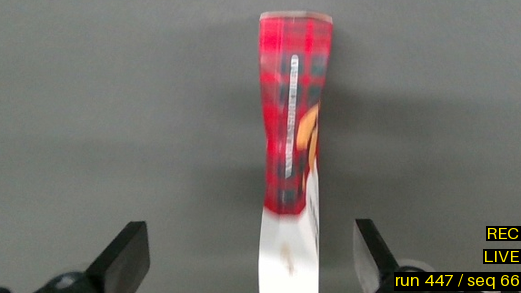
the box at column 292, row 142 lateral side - right
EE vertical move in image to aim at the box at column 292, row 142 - up
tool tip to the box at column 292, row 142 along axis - 5.2 cm
